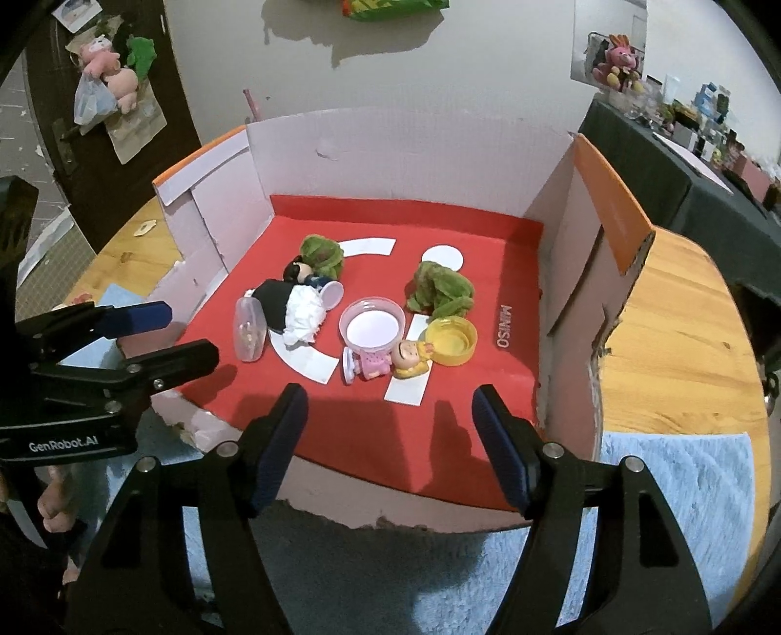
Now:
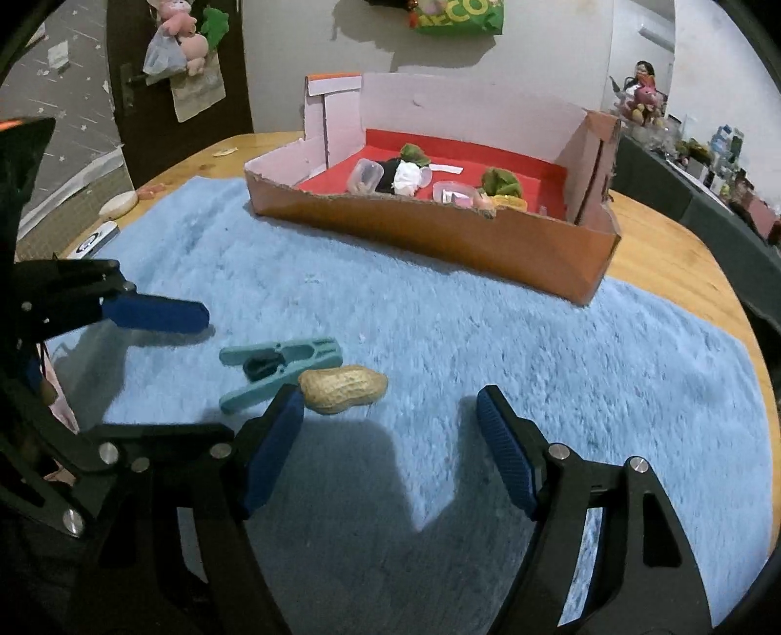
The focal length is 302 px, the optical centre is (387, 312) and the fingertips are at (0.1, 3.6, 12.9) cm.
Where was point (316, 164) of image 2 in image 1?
[210, 276]
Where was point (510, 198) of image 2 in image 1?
[453, 320]
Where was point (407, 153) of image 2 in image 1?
[308, 252]
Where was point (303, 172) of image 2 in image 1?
[196, 296]
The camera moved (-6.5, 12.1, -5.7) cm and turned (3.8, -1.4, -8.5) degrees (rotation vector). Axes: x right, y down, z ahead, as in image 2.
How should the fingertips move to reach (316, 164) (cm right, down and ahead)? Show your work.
In image 1: (210, 276)
Lens distortion: too large to triangulate
Estimated depth ~ 28.9 cm
Right of the camera ~ -7.7 cm
Down from the camera ~ -15.9 cm
Offset = (right, down, depth) - fingertips = (-7.7, -15.9, 28.9) - (0.1, 3.6, 12.9) = (-7.8, -19.5, 16.0) cm
Between the fingers? no
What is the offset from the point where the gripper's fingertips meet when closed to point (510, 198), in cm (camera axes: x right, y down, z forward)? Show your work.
In image 1: (453, 320)
Lens distortion: too large to triangulate
Estimated depth ~ 22.7 cm
Right of the camera ~ 10.4 cm
Down from the camera ~ -9.7 cm
Offset = (right, down, depth) - fingertips = (10.4, -9.7, 22.7) - (0.1, 3.6, 12.9) = (10.3, -13.3, 9.8) cm
Between the fingers? no
